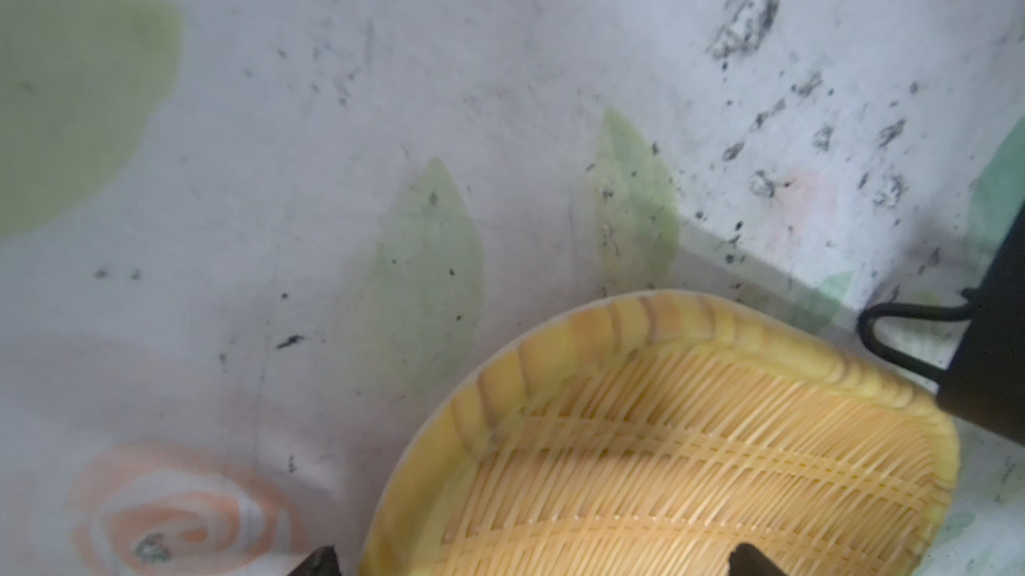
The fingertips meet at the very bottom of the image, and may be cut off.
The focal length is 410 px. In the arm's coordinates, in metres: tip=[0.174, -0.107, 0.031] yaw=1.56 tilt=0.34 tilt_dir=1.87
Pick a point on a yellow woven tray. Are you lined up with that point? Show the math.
Yellow woven tray: pixel (665, 430)
Going straight down, the gripper lands at: (517, 527)
Gap right in the picture ≈ 0.042 m
Gap up in the picture ≈ 0.020 m
Picture right, in the arm's axes = (cos(yaw), sin(yaw)) = (cos(1.56), sin(1.56)) = (0.011, 1.000)
Picture up, in the arm's axes = (-sin(yaw), cos(yaw)) = (-1.000, 0.011)
Move = gap right × picture right + gap up × picture up = 0.042 × (0.011, 1.000) + 0.020 × (-1.000, 0.011) = (-0.020, 0.042) m
Goal = tip + move = (0.174, -0.107) + (-0.020, 0.042) = (0.154, -0.065) m
Distance to move = √((-0.020)² + 0.042²) = 0.047 m
Lined up (within 0.02 m)? 0.047 ≥ 0.02, so no
